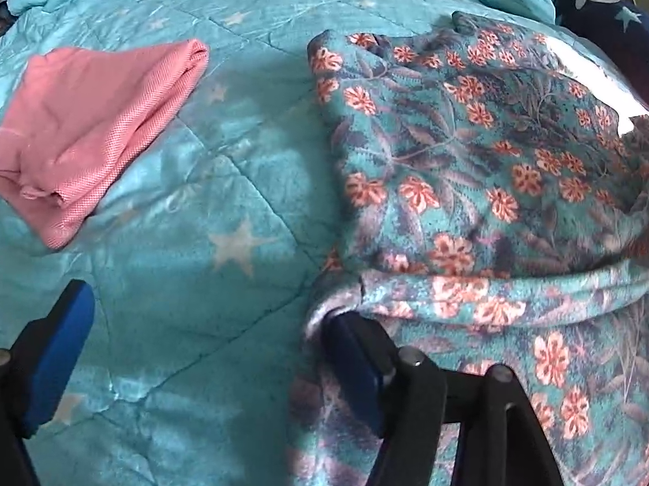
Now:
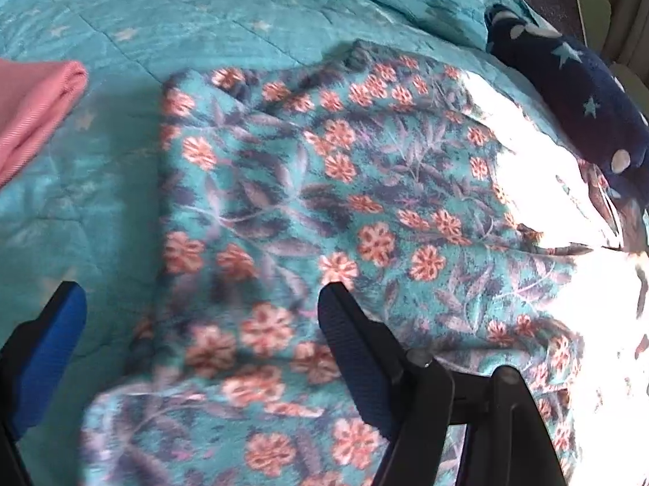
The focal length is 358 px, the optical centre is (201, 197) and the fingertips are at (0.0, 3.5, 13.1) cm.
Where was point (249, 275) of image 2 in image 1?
[429, 204]
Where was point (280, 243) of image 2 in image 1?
[453, 172]
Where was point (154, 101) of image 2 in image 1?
[290, 69]
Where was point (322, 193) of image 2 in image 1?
[471, 140]
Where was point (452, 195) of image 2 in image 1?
[570, 140]
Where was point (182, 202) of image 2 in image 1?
[355, 145]
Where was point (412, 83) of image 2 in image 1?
[512, 47]
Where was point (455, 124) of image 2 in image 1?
[558, 79]
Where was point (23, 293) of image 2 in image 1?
[185, 254]
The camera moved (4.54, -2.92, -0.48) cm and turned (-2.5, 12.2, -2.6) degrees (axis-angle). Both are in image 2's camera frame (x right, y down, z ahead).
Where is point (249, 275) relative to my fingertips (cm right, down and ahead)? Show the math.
Match in image 1: (429, 204)
Lens distortion: too large to triangulate
Depth by eye ~ 13.7 cm
Right of the camera = (x - centre x) * depth / focal length = (249 - 201) * 13.7 / 358 = 1.8 cm
Down from the camera = (y - centre y) * depth / focal length = (275 - 197) * 13.7 / 358 = 3.0 cm
Offset = (right, down, depth) - fingertips = (1.8, 3.0, 13.7) - (0.0, 3.5, 13.1) = (1.8, -0.5, 0.6) cm
Between the fingers? maybe
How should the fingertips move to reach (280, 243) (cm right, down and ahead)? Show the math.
Match in image 1: (453, 172)
Lens distortion: too large to triangulate
Depth by eye ~ 15.0 cm
Right of the camera = (x - centre x) * depth / focal length = (280 - 201) * 15.0 / 358 = 3.3 cm
Down from the camera = (y - centre y) * depth / focal length = (243 - 197) * 15.0 / 358 = 1.9 cm
Offset = (right, down, depth) - fingertips = (3.3, 1.9, 15.0) - (0.0, 3.5, 13.1) = (3.3, -1.6, 1.9) cm
Between the fingers? no
